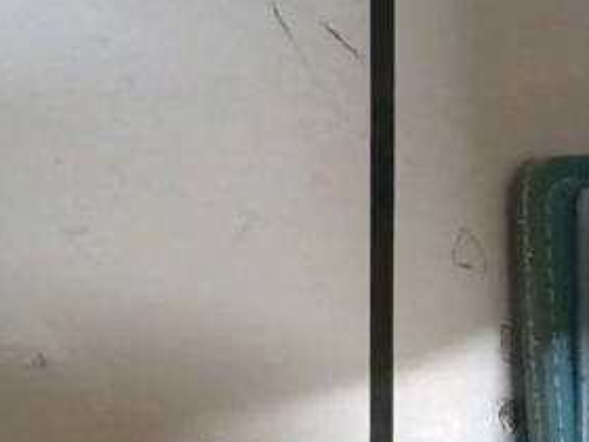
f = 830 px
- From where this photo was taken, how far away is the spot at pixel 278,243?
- It's 91 millimetres away.
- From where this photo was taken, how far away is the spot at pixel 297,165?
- It's 93 millimetres away.
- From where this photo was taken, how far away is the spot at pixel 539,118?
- It's 119 millimetres away.
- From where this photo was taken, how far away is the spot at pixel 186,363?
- It's 84 millimetres away.
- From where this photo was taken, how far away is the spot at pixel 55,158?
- It's 75 millimetres away.
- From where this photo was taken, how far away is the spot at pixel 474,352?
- It's 112 millimetres away.
